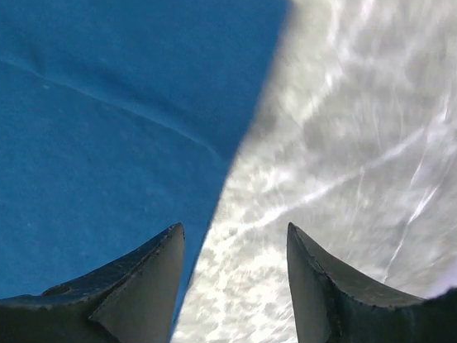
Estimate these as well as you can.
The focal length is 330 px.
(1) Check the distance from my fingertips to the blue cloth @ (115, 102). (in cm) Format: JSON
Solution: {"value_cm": 10.3}
